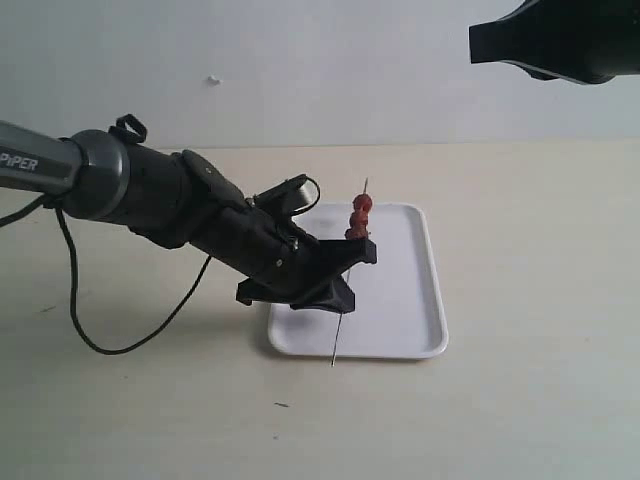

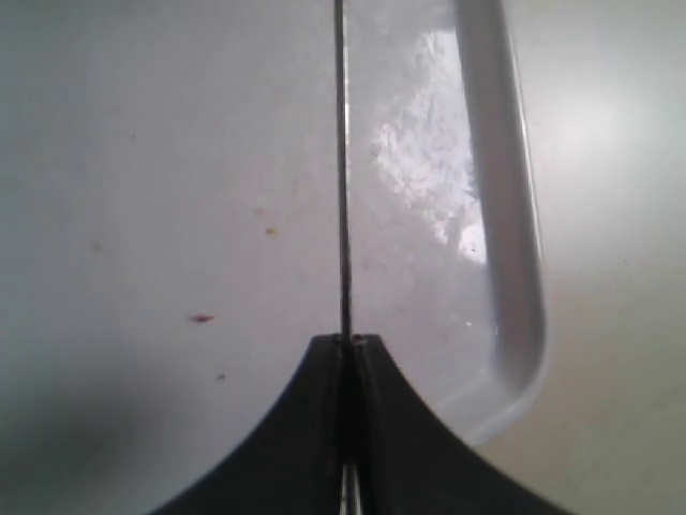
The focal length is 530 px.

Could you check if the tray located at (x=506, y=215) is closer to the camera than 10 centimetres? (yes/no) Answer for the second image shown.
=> No
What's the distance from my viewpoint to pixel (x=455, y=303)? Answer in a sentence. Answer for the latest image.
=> The distance from the camera to pixel (x=455, y=303) comes out to 18.2 centimetres.
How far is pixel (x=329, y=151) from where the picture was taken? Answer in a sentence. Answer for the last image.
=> From where the picture was taken, pixel (x=329, y=151) is about 15.2 centimetres away.
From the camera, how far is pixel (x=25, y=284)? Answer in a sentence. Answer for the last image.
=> Judging by eye, pixel (x=25, y=284) is 10.9 centimetres from the camera.
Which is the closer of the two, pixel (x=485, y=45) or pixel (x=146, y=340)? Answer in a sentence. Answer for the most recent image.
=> Pixel (x=485, y=45) and pixel (x=146, y=340) differ in depth, and the closer of them is pixel (x=146, y=340).
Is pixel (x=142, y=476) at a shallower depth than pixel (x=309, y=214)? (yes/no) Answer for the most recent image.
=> Yes
